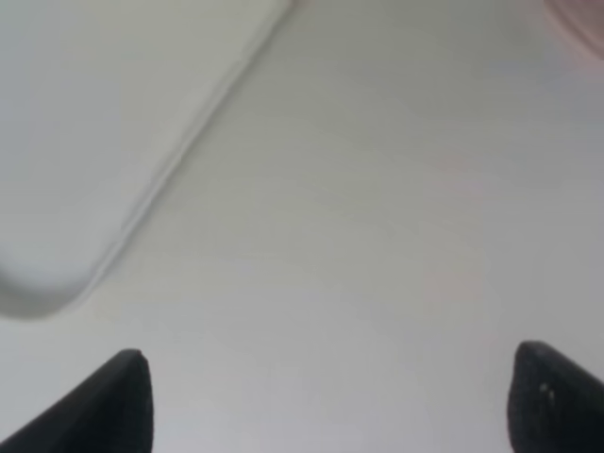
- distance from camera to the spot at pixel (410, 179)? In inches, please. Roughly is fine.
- about 9 in
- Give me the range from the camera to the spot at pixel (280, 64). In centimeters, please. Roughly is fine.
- about 24 cm
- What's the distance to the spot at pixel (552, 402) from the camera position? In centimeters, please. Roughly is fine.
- about 9 cm
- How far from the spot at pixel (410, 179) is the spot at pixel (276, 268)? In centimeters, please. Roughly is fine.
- about 7 cm
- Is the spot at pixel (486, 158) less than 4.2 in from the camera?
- no
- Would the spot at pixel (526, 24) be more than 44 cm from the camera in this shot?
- no
